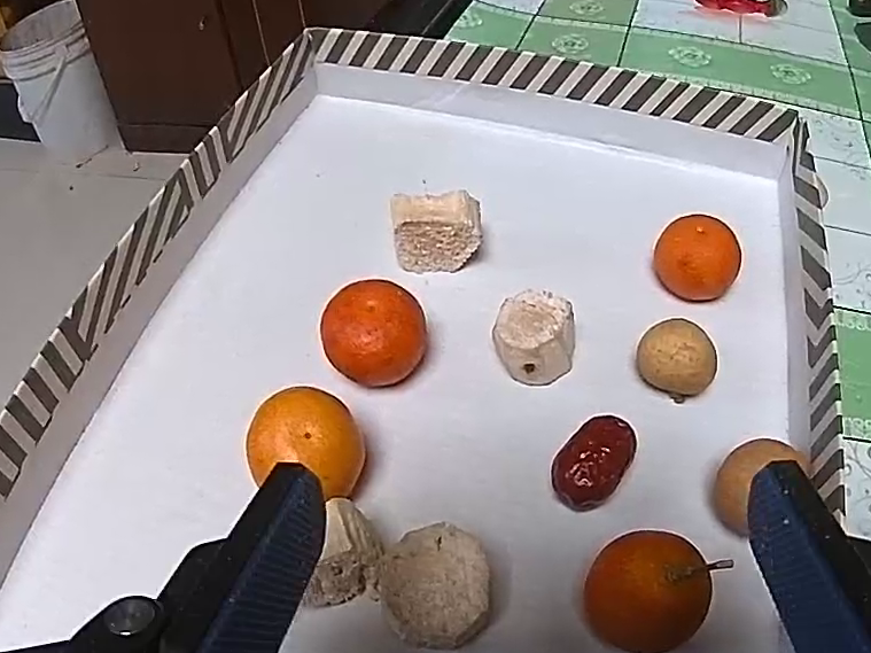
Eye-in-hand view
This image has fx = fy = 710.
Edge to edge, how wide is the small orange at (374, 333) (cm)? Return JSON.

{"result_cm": 3.1}

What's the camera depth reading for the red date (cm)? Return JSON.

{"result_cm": 18.6}

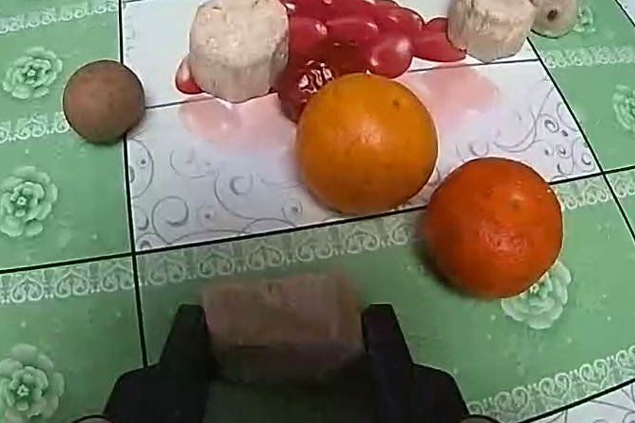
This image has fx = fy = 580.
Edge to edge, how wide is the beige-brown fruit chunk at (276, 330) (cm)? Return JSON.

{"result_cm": 2.9}

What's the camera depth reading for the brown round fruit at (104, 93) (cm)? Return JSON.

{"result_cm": 14.6}

